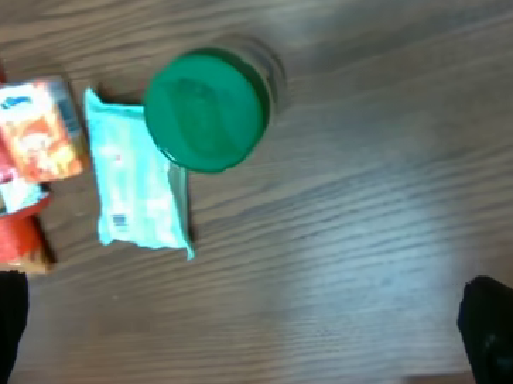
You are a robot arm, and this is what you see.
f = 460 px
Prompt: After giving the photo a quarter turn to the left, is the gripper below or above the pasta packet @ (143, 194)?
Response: Above.

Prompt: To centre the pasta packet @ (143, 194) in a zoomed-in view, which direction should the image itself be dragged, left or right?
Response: Right.

